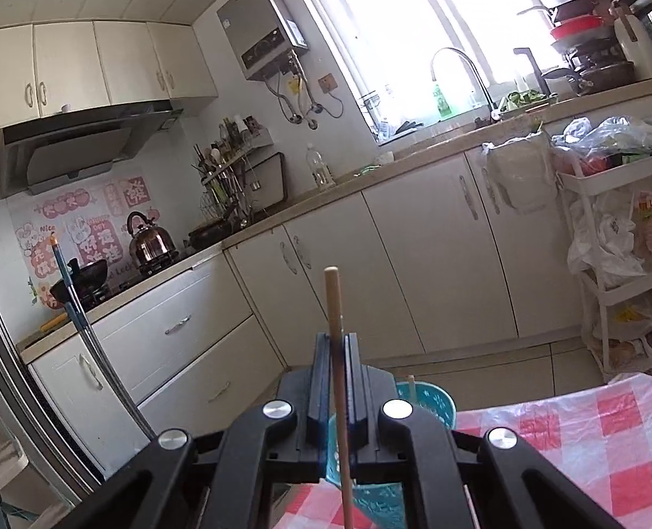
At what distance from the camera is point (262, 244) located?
141.5 cm

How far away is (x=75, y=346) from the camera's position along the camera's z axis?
0.88 m

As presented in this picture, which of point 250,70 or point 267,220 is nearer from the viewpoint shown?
point 267,220

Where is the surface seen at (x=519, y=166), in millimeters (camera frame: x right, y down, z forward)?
(482, -247, 714)

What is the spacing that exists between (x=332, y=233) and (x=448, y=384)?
2.323 ft

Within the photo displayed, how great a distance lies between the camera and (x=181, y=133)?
1930 mm

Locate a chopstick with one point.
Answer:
[339, 388]

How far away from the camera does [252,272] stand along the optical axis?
1.51 metres

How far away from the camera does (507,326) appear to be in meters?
1.04

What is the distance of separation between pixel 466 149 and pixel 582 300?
0.58m

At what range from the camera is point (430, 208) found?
3.350 ft

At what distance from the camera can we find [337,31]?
147.2cm

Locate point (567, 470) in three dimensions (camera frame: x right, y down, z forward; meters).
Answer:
(0.264, 0.230, 0.244)

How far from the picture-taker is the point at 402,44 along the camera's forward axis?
1362 millimetres

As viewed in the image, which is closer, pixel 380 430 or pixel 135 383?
pixel 380 430

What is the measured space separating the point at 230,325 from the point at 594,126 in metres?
1.59

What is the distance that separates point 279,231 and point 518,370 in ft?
3.46

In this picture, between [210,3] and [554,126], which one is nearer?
[554,126]
